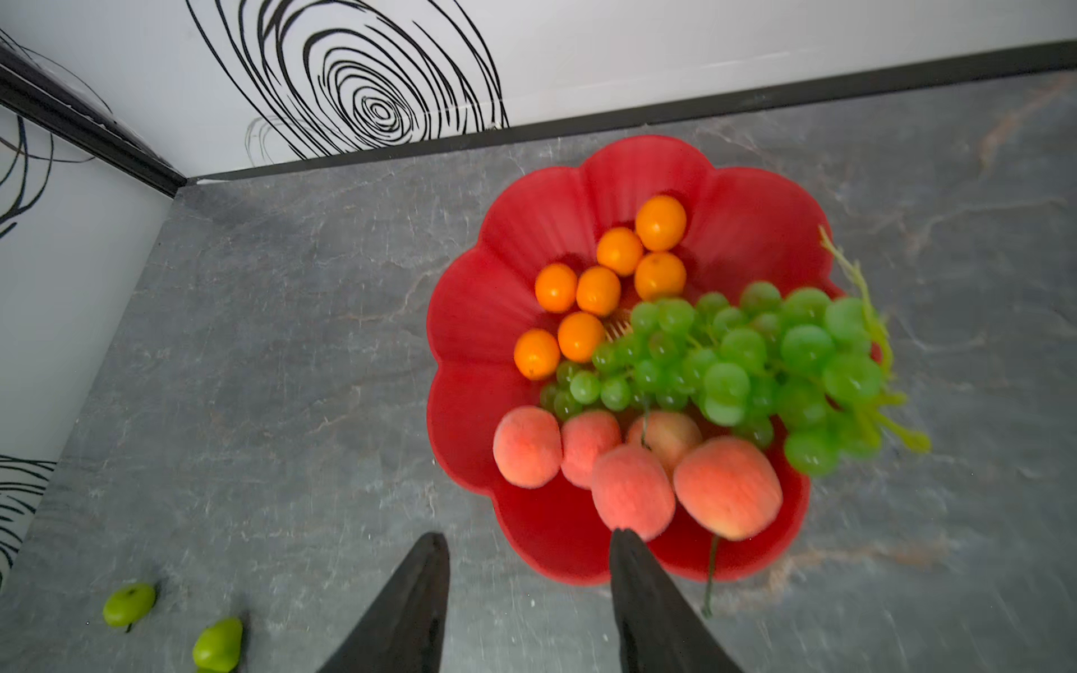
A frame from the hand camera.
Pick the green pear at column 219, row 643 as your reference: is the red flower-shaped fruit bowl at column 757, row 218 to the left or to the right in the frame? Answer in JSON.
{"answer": "right"}
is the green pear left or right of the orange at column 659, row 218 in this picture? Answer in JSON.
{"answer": "left"}
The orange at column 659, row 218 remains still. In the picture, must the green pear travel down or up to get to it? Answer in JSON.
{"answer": "up"}
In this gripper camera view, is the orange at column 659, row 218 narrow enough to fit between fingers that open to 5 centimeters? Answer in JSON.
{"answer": true}
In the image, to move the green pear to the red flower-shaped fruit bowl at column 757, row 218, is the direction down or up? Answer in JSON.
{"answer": "up"}
